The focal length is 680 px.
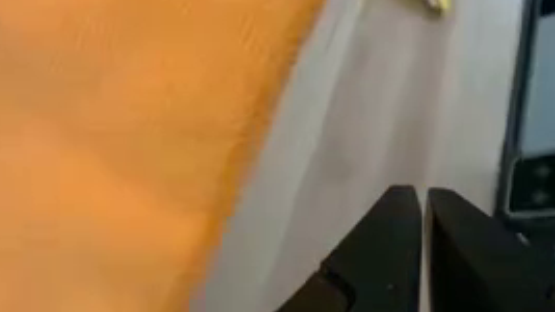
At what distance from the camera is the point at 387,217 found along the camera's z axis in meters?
0.091

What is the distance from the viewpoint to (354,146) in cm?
33.8

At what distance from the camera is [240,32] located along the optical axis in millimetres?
141

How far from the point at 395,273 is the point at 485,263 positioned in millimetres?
11

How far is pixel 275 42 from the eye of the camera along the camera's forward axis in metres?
0.137

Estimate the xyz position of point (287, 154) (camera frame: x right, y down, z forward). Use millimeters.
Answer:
(6, -1, 310)

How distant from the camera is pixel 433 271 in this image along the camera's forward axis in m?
0.093

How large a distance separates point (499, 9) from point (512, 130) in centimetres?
9.0

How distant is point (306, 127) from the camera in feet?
1.052

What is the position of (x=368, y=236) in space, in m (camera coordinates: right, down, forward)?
(0.012, 0.010, 0.085)

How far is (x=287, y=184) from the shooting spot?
12.07 inches

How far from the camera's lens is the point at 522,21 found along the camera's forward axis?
0.474 metres

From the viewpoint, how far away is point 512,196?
15.50 inches

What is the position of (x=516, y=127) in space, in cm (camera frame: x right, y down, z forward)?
(16.1, -1.9, 43.9)

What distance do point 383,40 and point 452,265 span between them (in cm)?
30.0
